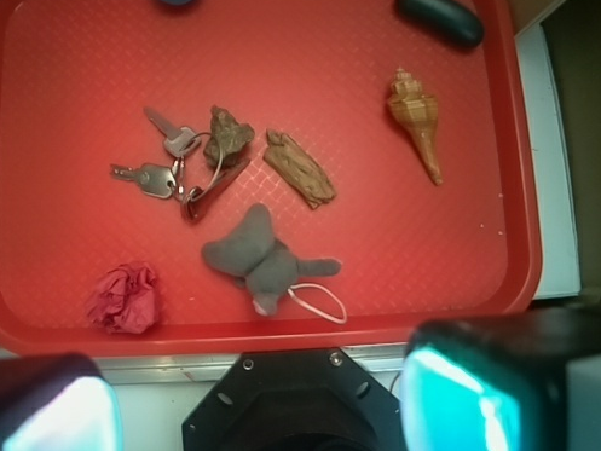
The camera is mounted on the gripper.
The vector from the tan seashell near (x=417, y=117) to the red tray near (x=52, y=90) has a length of 264 mm.
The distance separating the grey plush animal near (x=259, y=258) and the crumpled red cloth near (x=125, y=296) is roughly 91 mm.
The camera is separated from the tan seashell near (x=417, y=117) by 282 mm.
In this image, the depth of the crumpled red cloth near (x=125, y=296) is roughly 247 mm.
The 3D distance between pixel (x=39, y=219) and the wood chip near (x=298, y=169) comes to 188 mm.
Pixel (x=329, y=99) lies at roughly 299 mm from the camera.
